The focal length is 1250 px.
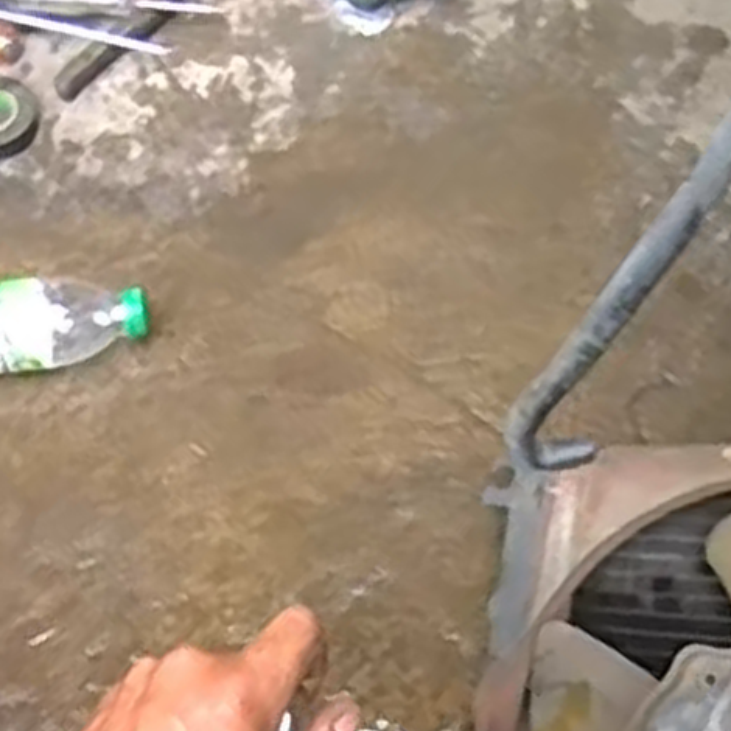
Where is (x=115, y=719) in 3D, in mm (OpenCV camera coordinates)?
(-96, 135, 484)

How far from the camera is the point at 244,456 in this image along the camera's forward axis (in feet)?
2.562

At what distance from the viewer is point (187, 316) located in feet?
2.700

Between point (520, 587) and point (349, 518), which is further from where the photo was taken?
point (349, 518)

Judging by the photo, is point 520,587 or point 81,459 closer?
point 520,587

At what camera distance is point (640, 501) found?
623mm

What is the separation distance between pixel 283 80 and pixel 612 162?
24.5cm

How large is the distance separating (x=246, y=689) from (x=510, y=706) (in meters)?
0.170

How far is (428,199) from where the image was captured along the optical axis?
0.859 m

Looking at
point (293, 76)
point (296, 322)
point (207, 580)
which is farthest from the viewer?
point (293, 76)

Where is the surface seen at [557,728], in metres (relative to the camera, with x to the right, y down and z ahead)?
(0.089, 0.168, 0.601)

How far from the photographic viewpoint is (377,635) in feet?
2.415

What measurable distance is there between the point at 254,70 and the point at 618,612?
0.480 metres

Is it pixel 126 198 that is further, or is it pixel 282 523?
pixel 126 198

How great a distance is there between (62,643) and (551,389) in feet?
1.342

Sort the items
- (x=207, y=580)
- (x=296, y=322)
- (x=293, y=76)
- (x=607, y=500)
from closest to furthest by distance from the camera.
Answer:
(x=607, y=500), (x=207, y=580), (x=296, y=322), (x=293, y=76)

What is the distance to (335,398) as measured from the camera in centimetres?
79.4

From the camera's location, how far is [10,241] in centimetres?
84.1

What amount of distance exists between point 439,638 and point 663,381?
21.9 cm

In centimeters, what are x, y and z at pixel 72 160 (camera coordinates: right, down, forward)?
(-20.9, -14.6, 87.5)

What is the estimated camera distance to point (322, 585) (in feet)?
2.439

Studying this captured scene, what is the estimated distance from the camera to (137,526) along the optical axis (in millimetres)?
760

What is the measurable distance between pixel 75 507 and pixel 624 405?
1.141 feet
